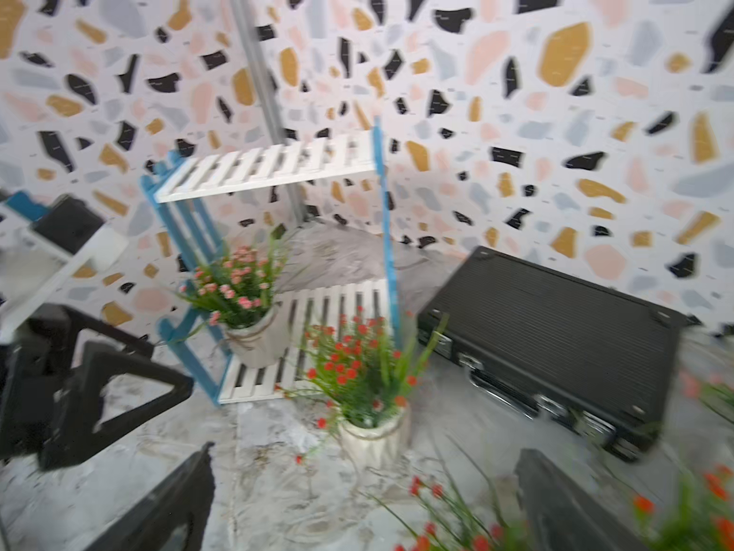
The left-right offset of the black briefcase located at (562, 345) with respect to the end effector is 251 mm right.
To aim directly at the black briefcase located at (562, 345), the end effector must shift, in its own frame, down.
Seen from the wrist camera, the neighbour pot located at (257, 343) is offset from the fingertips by 167 mm left.
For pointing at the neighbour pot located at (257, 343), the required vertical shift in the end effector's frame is down.
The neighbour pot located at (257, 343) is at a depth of 480 mm.
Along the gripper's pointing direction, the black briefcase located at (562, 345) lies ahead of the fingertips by 279 mm.
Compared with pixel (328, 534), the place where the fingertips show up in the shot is higher.
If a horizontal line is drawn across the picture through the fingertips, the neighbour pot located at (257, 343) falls above it.
